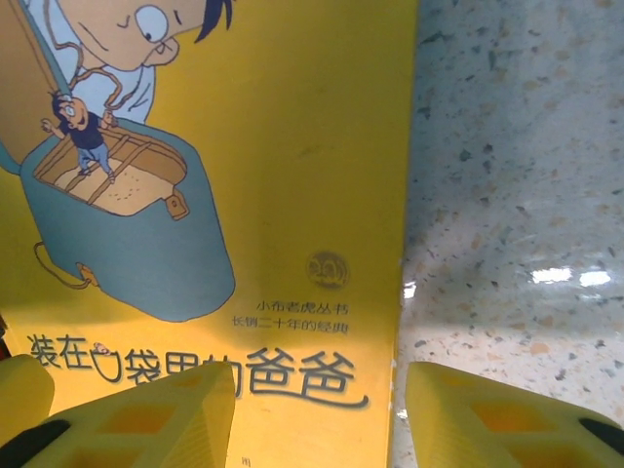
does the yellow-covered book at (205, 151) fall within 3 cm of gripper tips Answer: no
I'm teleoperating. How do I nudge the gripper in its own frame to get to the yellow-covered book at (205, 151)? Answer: left 2.5 cm, then up 5.2 cm, then forward 1.6 cm
